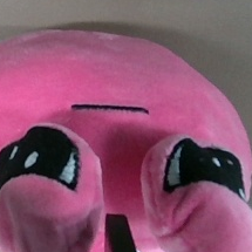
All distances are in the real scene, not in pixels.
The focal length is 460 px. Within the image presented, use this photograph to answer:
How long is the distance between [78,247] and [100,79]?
8.2cm

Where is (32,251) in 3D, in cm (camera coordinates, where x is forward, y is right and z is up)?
(14.8, -3.0, -4.0)

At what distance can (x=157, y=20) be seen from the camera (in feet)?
1.05

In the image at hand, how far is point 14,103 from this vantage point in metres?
0.20

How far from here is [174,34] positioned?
0.33 metres

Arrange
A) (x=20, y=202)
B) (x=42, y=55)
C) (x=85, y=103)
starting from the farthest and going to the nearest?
(x=42, y=55) > (x=85, y=103) > (x=20, y=202)

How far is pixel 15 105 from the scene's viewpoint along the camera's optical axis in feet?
0.67

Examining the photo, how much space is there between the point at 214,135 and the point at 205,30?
143mm

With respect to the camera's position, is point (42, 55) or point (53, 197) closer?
point (53, 197)

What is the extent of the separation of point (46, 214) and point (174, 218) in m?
0.05

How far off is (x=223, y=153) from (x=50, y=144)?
6.5 cm

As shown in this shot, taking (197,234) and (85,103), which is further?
(85,103)

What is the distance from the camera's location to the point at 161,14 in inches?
12.54

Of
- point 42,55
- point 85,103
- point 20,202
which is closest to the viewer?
point 20,202

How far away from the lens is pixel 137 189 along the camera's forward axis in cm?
19.1

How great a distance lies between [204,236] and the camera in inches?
6.44

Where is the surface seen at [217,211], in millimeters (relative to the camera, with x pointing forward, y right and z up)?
(163, 30, -29)

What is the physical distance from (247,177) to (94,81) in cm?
9.9

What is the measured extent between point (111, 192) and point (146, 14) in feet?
0.54

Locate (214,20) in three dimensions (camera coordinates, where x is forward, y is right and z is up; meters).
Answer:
(0.326, 0.061, 0.075)

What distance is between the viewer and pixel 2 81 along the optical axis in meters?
0.21

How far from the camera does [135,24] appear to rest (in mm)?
318
